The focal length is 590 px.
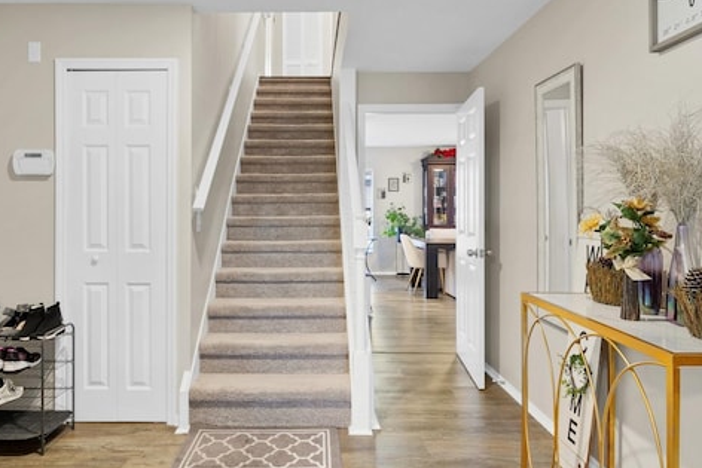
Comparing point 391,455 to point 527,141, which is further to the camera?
point 527,141

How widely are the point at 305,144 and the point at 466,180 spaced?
172 centimetres

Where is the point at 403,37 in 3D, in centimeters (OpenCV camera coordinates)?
(35, -131, 391)

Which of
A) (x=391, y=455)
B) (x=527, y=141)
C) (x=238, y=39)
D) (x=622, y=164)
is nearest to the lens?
(x=622, y=164)

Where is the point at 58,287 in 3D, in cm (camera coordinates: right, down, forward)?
(-165, 30, 323)

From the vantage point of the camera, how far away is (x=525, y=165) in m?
3.73

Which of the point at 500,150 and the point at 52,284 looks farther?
the point at 500,150

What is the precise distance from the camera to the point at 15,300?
3.23 metres

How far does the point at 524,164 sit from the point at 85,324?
9.18 feet

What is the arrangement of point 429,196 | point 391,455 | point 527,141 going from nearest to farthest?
point 391,455
point 527,141
point 429,196

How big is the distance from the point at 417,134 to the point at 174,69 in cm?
631

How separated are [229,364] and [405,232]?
671 cm

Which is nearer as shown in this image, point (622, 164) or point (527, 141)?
point (622, 164)

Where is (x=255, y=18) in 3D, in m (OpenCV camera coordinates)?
(-1.03, -2.31, 6.18)

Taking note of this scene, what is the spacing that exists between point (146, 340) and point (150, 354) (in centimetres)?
8

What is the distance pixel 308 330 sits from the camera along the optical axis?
3.90m

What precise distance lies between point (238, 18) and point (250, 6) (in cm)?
214

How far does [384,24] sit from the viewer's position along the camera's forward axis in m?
3.64

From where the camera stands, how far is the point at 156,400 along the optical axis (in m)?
3.31

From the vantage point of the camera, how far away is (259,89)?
21.4 ft

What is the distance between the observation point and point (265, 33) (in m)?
7.23

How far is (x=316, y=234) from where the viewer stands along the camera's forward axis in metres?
4.69

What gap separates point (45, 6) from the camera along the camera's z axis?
318 centimetres
